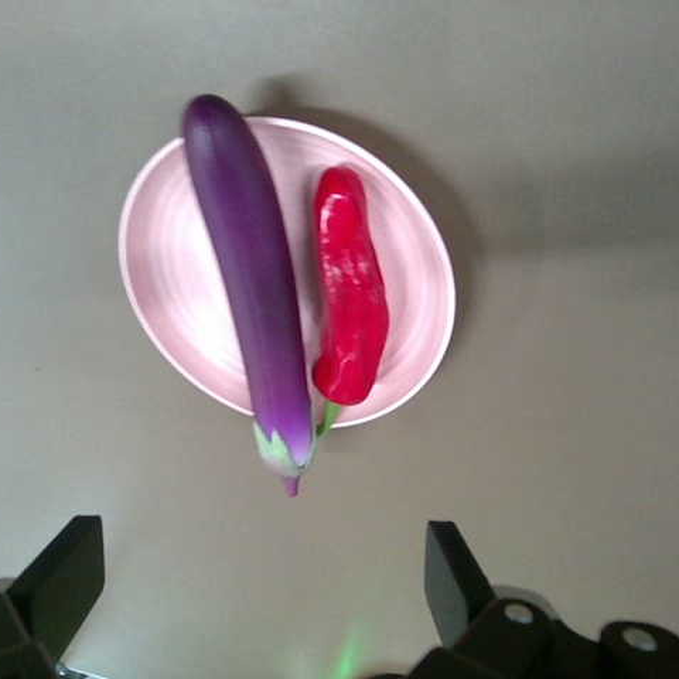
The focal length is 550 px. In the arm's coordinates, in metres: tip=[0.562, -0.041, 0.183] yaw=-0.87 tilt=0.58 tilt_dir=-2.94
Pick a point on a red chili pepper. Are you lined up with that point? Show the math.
Red chili pepper: at (357, 318)
Where the gripper would land: (365, 311)
Gap right in the picture ≈ -0.004 m
Gap up in the picture ≈ -0.005 m
Picture right, in the arm's axes = (cos(yaw), sin(yaw)) = (cos(-0.87), sin(-0.87)) = (0.645, -0.764)
Picture up, in the arm's axes = (-sin(yaw), cos(yaw)) = (0.764, 0.645)
Move = gap right * picture right + gap up * picture up = -0.004 * (0.645, -0.764) + (-0.005) * (0.764, 0.645) = (-0.006, 0.000) m
Goal = tip + move = (0.562, -0.041) + (-0.006, 0.000) = (0.556, -0.041) m
Length of the move = sqrt((-0.006)^2 + 0.000^2) = 0.006 m
Lined up (within 0.02 m)? 0.006 < 0.02, so yes
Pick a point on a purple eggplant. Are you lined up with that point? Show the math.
Purple eggplant: at (228, 166)
Where the gripper would land: (365, 311)
Gap right in the picture ≈ -0.060 m
Gap up in the picture ≈ 0.076 m
Picture right, in the arm's axes = (cos(yaw), sin(yaw)) = (cos(-0.87), sin(-0.87)) = (0.645, -0.764)
Picture up, in the arm's axes = (-sin(yaw), cos(yaw)) = (0.764, 0.645)
Move = gap right * picture right + gap up * picture up = -0.060 * (0.645, -0.764) + 0.076 * (0.764, 0.645) = (0.019, 0.095) m
Goal = tip + move = (0.562, -0.041) + (0.019, 0.095) = (0.581, 0.054) m
Length of the move = sqrt(0.019^2 + 0.095^2) = 0.097 m
Lined up (within 0.02 m)? 0.097 >= 0.02, so no
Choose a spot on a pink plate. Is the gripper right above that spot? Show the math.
Pink plate: at (171, 275)
Where the gripper would land: (365, 311)
Gap right in the picture ≈ -0.130 m
Gap up in the picture ≈ -0.011 m (as if seen from straight overhead; perspective puts the point's pixel above the landing spot)
Picture right, in the arm's axes = (cos(yaw), sin(yaw)) = (cos(-0.87), sin(-0.87)) = (0.645, -0.764)
Picture up, in the arm's axes = (-sin(yaw), cos(yaw)) = (0.764, 0.645)
Move = gap right * picture right + gap up * picture up = -0.130 * (0.645, -0.764) + (-0.011) * (0.764, 0.645) = (-0.092, 0.092) m
Goal = tip + move = (0.562, -0.041) + (-0.092, 0.092) = (0.470, 0.051) m
Length of the move = sqrt((-0.092)^2 + 0.092^2) = 0.130 m
Lined up (within 0.02 m)? 0.130 >= 0.02, so no
